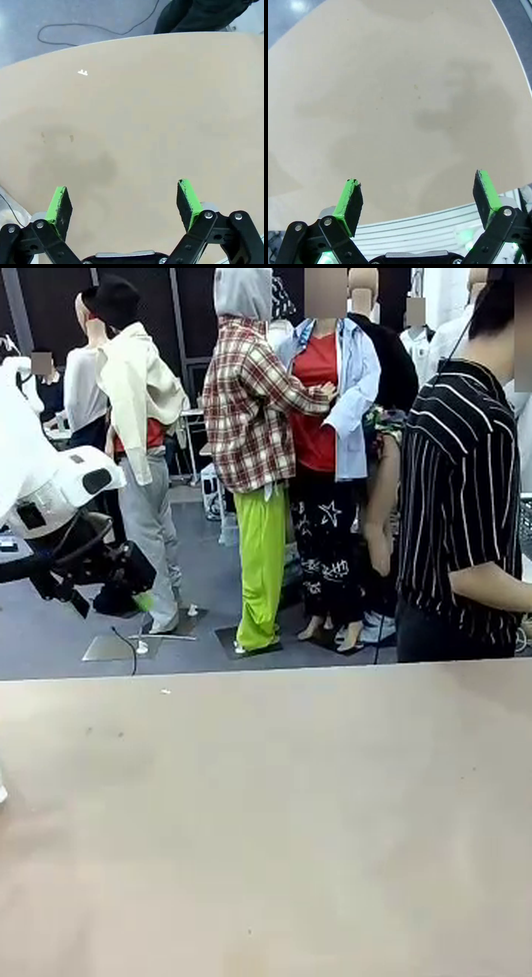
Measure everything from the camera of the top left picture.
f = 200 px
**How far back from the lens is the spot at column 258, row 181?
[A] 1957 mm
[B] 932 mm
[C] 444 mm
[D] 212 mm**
[C] 444 mm

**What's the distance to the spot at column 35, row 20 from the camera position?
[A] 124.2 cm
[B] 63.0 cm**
[A] 124.2 cm

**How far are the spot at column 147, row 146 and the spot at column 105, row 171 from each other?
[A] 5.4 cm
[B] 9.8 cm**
[B] 9.8 cm

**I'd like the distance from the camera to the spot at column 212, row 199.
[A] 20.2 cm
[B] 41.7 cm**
[B] 41.7 cm

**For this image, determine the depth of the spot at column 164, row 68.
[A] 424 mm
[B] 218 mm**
[A] 424 mm

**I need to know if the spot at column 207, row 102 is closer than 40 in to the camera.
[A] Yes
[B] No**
[A] Yes

